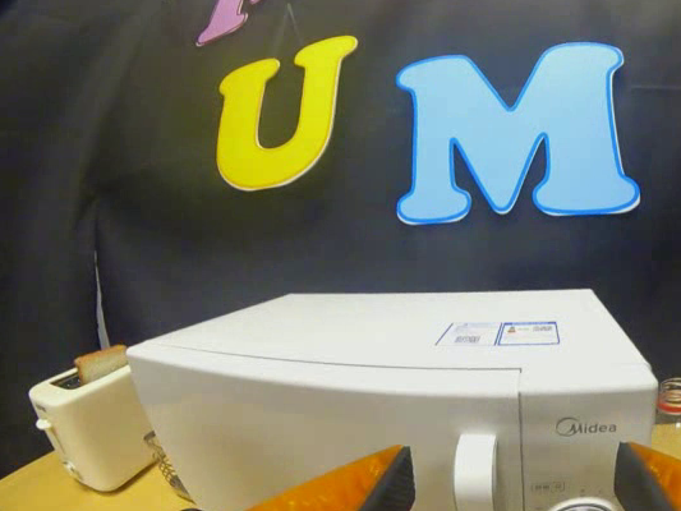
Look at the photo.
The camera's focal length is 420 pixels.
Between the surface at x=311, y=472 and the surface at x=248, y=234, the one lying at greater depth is the surface at x=248, y=234.
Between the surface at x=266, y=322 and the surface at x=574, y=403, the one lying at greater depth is the surface at x=266, y=322.
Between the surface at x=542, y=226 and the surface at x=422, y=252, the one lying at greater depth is the surface at x=422, y=252.
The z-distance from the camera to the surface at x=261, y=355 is 272 mm.
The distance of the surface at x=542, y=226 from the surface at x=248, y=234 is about 510 mm.
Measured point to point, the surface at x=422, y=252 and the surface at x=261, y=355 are 390 mm apart.
